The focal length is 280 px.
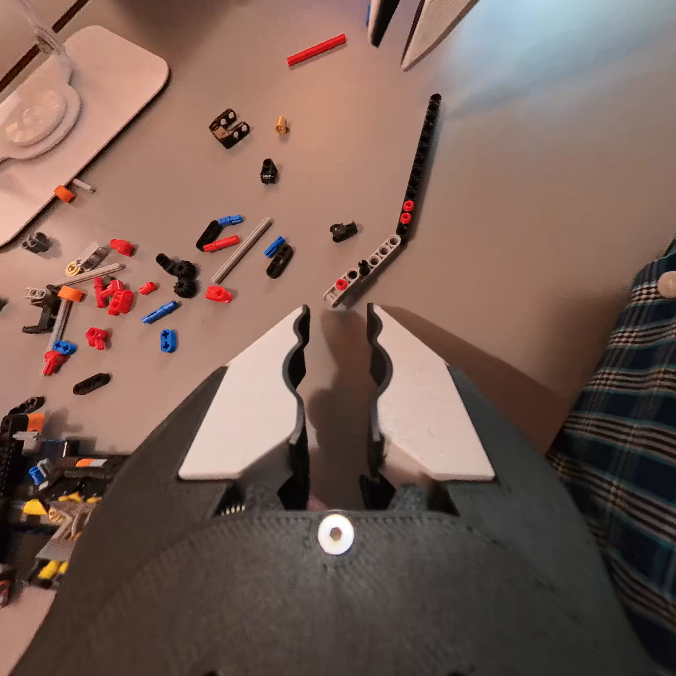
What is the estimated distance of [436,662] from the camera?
0.121 feet

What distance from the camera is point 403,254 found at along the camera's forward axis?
0.540 ft

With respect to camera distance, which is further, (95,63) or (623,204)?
(95,63)

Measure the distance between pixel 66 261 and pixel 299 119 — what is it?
20.7 cm

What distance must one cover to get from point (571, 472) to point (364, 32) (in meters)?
0.316

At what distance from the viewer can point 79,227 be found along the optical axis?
0.225 m

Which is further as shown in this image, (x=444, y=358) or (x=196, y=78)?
(x=196, y=78)

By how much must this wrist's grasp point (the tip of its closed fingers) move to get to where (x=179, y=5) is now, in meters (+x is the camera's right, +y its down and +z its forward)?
(-0.156, -0.311, 0.127)

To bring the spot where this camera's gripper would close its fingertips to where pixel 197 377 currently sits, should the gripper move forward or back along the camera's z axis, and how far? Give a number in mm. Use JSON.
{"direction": "forward", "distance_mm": 19}

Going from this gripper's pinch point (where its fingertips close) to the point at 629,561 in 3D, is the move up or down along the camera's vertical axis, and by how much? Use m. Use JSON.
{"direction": "down", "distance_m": 0.084}

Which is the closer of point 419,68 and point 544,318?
point 544,318

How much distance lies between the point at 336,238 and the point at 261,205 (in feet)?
0.211

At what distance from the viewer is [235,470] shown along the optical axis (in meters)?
0.063

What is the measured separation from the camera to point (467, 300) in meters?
0.151

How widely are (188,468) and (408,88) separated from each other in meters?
0.254

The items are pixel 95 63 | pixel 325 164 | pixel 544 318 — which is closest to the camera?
pixel 544 318

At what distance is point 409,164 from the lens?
179 mm

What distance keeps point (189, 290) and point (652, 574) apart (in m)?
0.229

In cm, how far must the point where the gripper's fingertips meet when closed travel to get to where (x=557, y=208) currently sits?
13.1

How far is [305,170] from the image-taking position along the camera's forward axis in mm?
195

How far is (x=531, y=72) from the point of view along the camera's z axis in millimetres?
178

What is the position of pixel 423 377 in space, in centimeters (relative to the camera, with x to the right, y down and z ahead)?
(2.7, 1.2, 8.9)

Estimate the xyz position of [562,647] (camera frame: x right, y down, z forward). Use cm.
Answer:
(3.0, 4.2, 3.8)

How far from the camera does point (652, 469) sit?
0.087 meters

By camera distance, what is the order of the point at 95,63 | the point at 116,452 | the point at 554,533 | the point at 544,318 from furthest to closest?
the point at 95,63
the point at 116,452
the point at 544,318
the point at 554,533

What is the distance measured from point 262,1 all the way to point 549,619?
1.356ft

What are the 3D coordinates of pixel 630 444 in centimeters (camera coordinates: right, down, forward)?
(10.0, 3.6, 9.7)
